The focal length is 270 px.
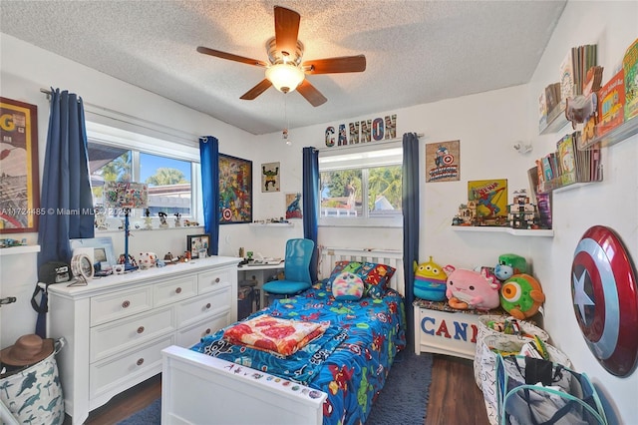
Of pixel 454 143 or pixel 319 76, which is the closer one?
pixel 319 76

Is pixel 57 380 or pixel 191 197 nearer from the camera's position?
pixel 57 380

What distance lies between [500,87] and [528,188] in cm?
98

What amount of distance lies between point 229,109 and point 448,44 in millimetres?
2189

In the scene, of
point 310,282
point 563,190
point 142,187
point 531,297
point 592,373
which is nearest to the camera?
point 592,373

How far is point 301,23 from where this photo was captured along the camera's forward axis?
5.34 ft

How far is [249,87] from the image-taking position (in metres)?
2.46

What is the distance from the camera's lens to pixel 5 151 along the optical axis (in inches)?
67.9

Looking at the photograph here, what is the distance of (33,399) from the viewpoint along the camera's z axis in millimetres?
1516

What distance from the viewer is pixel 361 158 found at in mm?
3256

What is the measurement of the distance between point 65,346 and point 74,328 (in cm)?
17

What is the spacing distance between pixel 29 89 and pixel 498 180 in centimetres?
382

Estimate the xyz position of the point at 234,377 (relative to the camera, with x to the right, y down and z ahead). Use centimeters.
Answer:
(-41, 81, 130)

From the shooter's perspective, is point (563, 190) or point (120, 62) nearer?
point (563, 190)

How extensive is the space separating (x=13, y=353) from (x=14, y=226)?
0.79 meters

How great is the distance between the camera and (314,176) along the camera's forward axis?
3281 mm

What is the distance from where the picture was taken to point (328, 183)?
3504 millimetres

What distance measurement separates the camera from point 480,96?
259cm

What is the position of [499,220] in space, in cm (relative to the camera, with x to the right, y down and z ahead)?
(166, 8, 243)

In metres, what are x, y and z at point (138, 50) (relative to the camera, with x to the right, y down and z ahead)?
(-1.30, -1.17, 1.91)

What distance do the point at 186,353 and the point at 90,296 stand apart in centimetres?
83

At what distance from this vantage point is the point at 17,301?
1754 millimetres

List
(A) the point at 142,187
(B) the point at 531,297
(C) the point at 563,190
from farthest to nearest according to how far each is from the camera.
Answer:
1. (A) the point at 142,187
2. (B) the point at 531,297
3. (C) the point at 563,190
